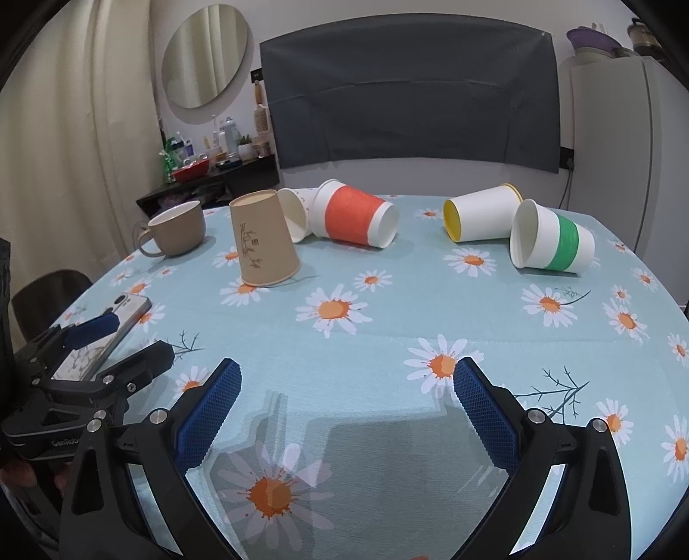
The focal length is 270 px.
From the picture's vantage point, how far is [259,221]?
0.24 m

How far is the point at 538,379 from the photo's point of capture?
0.442ft

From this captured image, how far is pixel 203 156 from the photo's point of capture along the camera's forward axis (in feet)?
3.27

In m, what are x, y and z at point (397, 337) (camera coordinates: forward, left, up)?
(0.188, -0.039, -0.037)

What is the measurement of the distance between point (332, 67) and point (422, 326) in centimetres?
100.4

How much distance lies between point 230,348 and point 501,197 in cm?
32.3

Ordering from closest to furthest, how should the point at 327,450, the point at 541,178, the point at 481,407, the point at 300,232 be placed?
the point at 481,407 < the point at 327,450 < the point at 300,232 < the point at 541,178

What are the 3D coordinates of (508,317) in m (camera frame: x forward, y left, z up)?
(0.187, -0.136, -0.025)

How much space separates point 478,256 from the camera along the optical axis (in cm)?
26.9

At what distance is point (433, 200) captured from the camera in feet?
1.46

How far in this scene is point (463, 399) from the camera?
0.323 feet

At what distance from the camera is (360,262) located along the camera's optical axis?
28.4 cm

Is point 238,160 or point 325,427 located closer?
point 325,427

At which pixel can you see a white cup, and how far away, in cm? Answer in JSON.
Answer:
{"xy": [295, 215], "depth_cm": 32.7}

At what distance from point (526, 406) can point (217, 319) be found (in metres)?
0.26

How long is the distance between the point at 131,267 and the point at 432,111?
0.98 m

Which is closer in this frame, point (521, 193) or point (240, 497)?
point (240, 497)

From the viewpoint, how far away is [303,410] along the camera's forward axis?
0.15 meters
